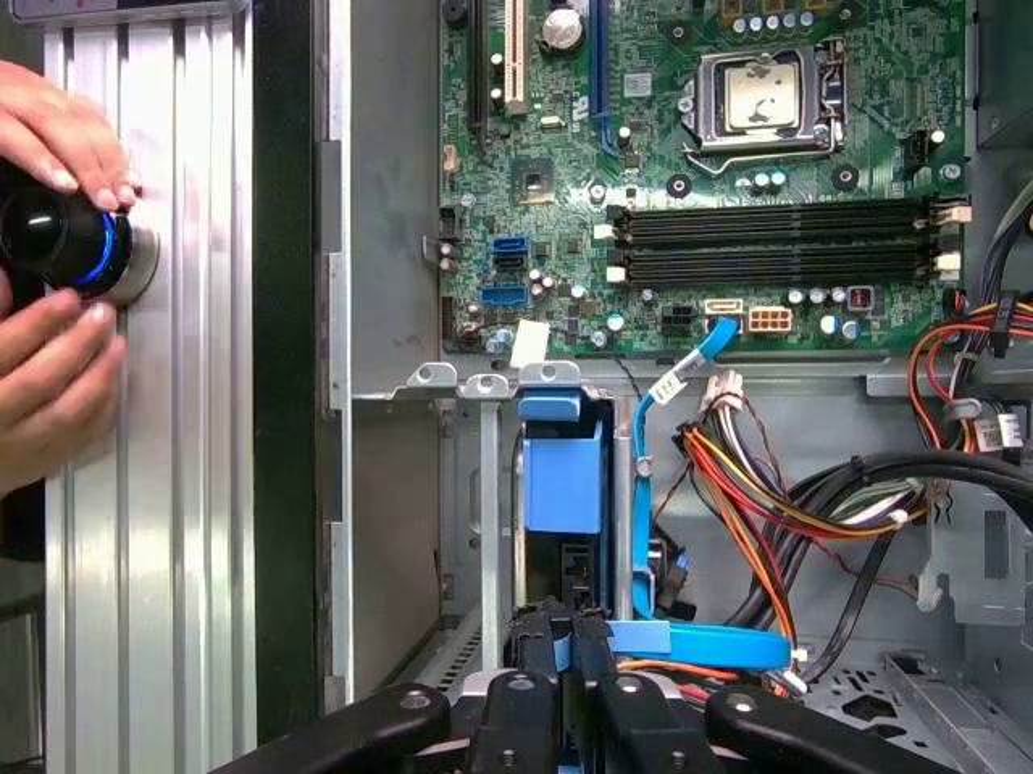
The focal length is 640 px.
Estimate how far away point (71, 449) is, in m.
0.380
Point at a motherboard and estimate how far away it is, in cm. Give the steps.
Position in the image: (665, 168)
Edge pixels: (441, 178), (964, 178)
Size in pixels = 964 − 441 = 523 px
Actual size ≈ 25.0 cm
Distance from the camera = focal length × actual size / size in pixels = 640 × 25.0 / 523 = 30.6 cm
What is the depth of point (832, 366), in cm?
30.9
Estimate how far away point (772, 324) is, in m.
0.300
